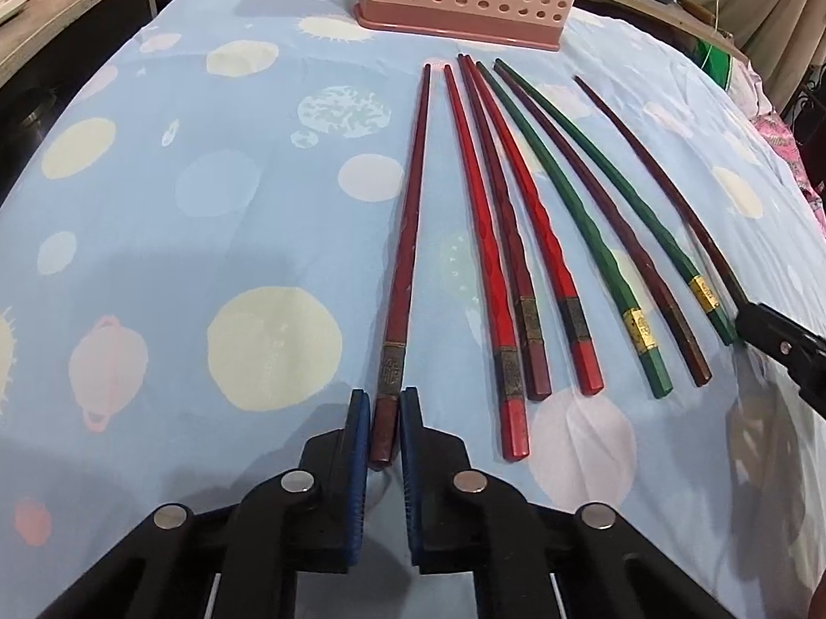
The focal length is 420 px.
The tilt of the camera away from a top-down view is 30°.
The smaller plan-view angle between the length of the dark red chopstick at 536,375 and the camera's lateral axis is 83°.
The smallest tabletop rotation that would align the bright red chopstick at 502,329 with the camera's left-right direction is 84°.
